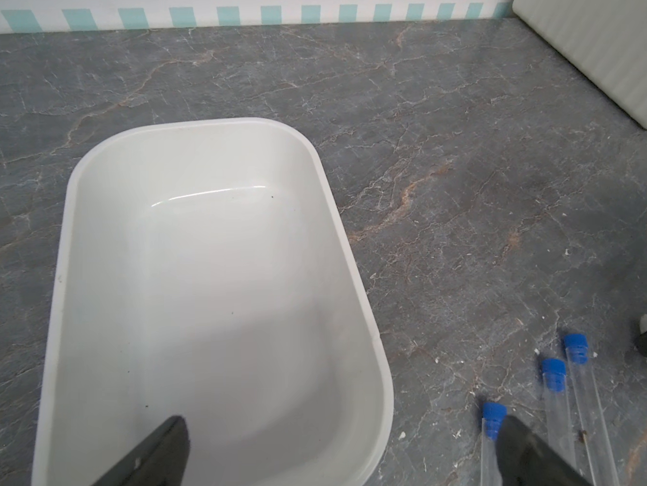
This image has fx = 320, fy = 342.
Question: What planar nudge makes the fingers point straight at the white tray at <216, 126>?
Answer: left 9.1 centimetres; up 5.7 centimetres

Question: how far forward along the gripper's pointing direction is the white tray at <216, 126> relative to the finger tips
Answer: 19.3 centimetres

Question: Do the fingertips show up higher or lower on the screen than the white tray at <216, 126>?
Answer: lower

